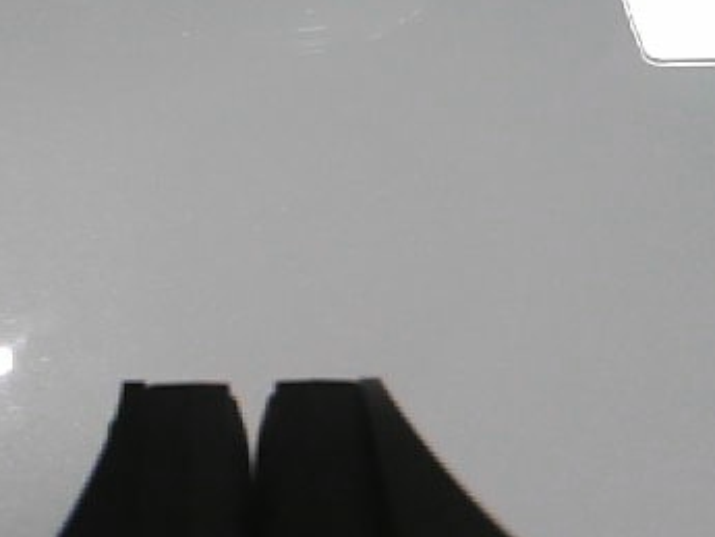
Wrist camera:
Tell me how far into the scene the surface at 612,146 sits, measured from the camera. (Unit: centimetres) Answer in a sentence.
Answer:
In this image, the depth of the surface at 612,146 is roughly 39.2 centimetres.
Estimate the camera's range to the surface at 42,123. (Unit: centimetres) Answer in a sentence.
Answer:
Looking through the camera, the surface at 42,123 is about 38.4 centimetres away.
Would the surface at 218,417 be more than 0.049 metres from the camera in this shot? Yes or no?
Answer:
yes
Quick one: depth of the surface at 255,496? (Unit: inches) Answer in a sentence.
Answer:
From the viewpoint of this photo, the surface at 255,496 is 3.7 inches away.
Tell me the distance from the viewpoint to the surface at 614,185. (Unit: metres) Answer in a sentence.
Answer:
The z-distance from the camera to the surface at 614,185 is 0.381 metres.
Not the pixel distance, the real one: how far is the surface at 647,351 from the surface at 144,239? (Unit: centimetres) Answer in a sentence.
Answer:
The distance of the surface at 647,351 from the surface at 144,239 is about 16.9 centimetres.
